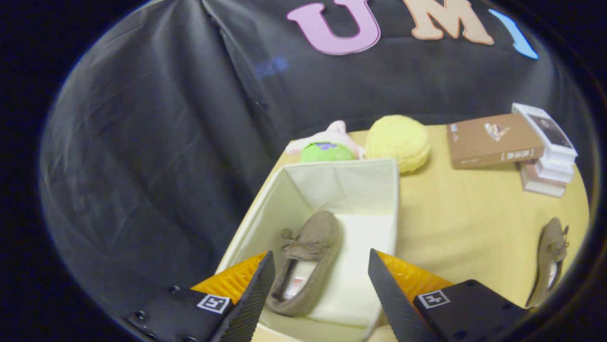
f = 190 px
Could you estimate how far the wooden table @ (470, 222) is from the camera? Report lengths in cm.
25.1
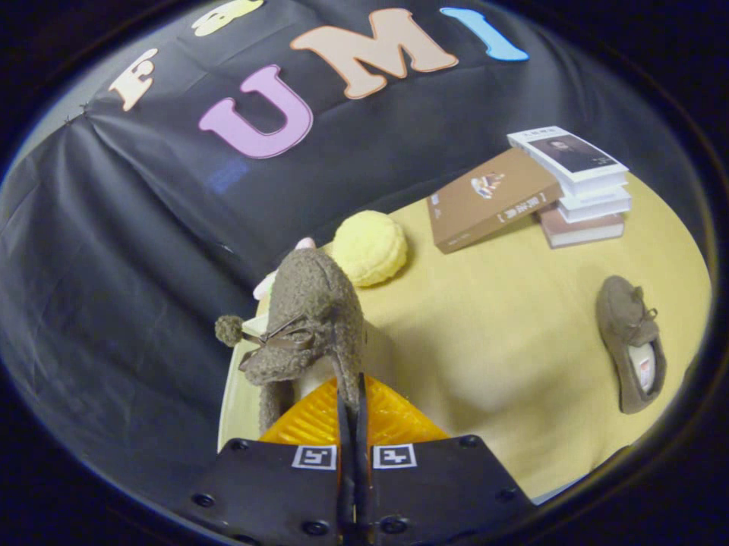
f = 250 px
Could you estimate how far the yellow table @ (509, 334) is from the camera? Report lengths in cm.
31.3
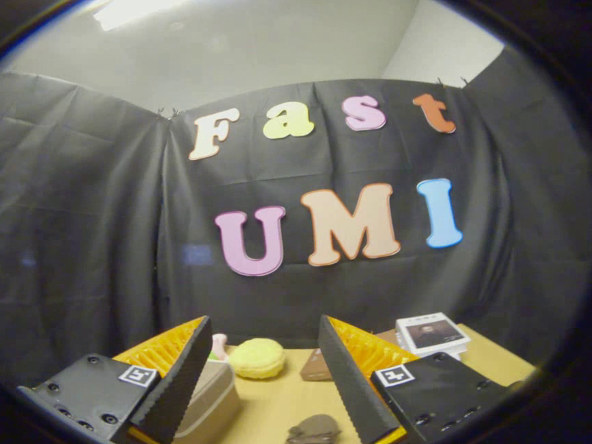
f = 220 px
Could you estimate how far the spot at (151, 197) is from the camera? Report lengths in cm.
89.5
